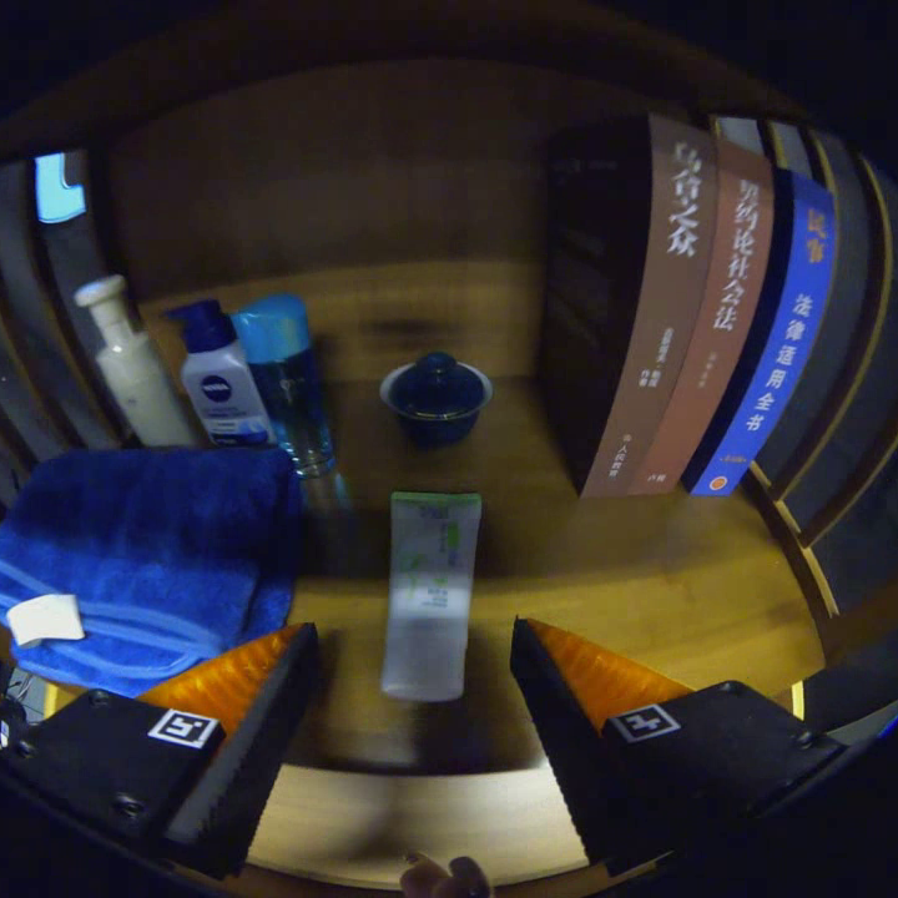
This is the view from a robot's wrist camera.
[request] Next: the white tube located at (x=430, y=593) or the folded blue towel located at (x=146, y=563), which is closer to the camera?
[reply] folded blue towel
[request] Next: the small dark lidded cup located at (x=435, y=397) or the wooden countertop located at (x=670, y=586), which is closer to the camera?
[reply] wooden countertop
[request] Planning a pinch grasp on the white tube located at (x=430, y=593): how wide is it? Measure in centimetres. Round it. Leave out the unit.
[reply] 4
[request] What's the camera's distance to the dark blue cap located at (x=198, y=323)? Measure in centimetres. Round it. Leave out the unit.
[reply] 22
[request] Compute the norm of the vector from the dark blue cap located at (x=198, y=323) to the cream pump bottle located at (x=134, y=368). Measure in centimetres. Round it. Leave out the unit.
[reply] 6
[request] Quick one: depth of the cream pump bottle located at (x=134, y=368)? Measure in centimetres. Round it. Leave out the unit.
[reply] 22
